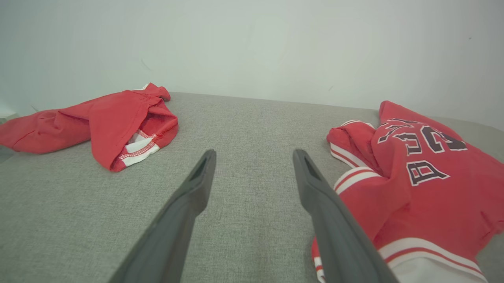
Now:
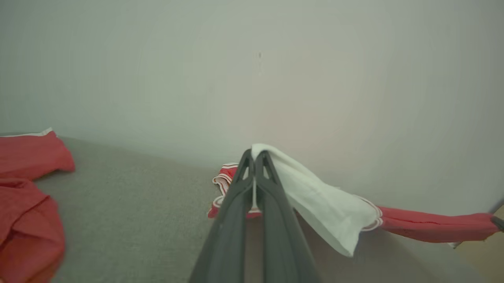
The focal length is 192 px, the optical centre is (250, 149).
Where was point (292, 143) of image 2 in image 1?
[337, 67]
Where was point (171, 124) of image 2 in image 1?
[224, 74]
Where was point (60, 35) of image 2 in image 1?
[133, 21]
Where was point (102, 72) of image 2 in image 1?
[167, 42]
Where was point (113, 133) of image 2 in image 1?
[184, 92]
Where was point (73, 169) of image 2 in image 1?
[168, 101]
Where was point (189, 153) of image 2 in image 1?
[244, 97]
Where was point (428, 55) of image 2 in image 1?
out of view
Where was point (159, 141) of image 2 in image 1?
[218, 91]
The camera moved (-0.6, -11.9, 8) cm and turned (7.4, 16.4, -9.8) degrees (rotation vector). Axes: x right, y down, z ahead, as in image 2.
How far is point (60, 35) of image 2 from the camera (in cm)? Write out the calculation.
In image 1: (133, 21)
Lens distortion: too large to triangulate
Estimated depth: about 37.9 cm
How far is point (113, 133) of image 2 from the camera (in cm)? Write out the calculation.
In image 1: (184, 92)
Lens distortion: small
With the camera's turn undone = (184, 92) rotated by (-7.4, -16.4, 9.8) degrees = (129, 95)
Shift in y = 95 - 133 = -38 px
Pixels from centre = 95 - 149 = -54 px
Depth = (focal length * move down - pixels from centre * move ahead) / shift = (192 * (-11.9) - (-54) * 8) / (-38) = (-2284.8 - (-432)) / (-38) = -1852.8 / (-38) = 48.8 cm
